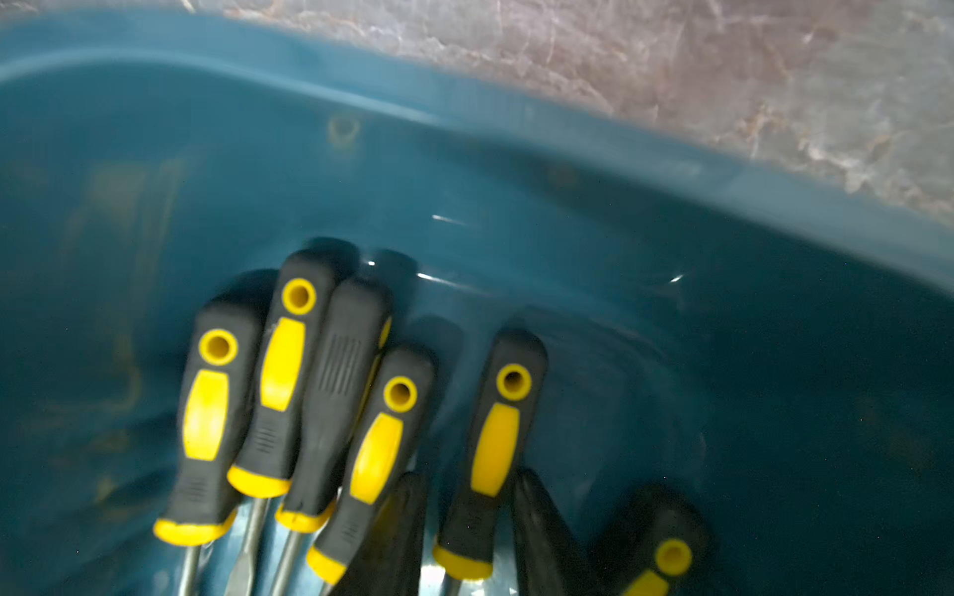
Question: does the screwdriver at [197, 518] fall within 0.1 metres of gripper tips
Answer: yes

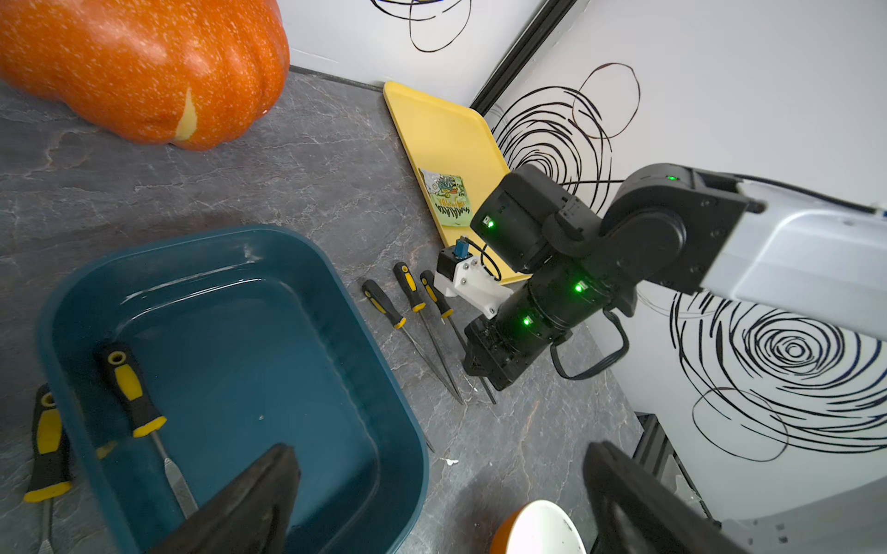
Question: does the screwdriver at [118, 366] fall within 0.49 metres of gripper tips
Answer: yes

